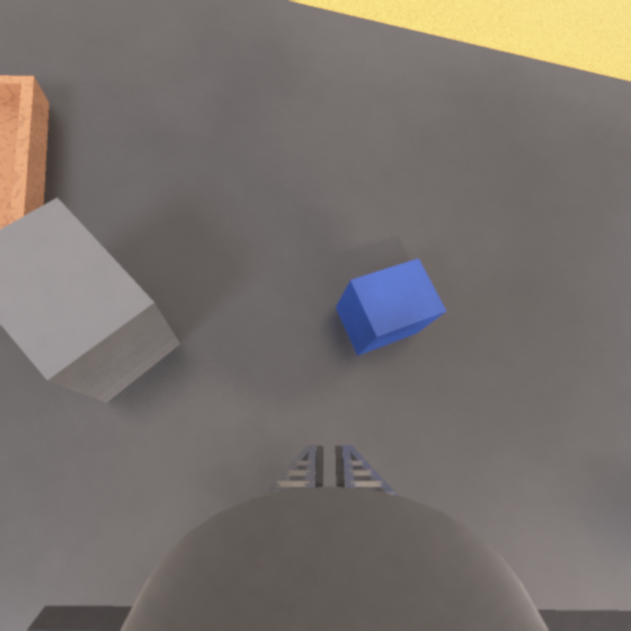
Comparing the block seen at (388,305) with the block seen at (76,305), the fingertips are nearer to the block seen at (388,305).
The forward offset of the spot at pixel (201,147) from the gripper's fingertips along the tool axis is 18cm.
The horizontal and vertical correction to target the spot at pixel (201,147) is 10cm left and 15cm up.
